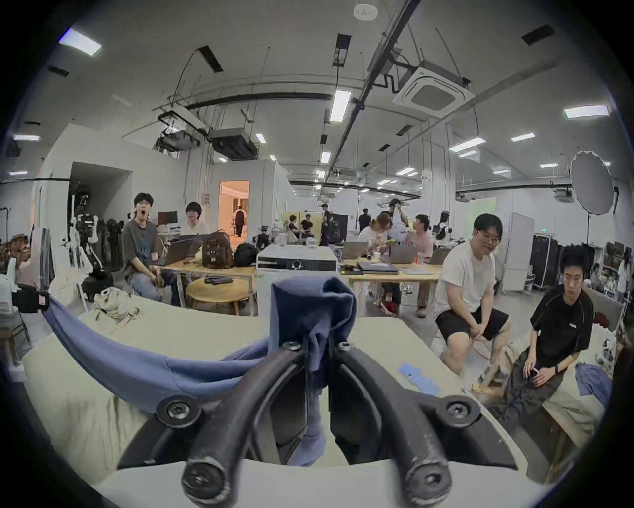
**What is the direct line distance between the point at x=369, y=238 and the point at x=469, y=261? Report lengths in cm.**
130 cm

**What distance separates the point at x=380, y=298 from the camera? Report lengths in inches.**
87 in

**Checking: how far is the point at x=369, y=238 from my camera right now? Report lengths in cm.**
219 cm

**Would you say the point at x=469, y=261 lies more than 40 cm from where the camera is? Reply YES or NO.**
YES

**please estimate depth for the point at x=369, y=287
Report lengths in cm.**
263 cm

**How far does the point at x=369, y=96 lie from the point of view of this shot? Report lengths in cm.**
422 cm

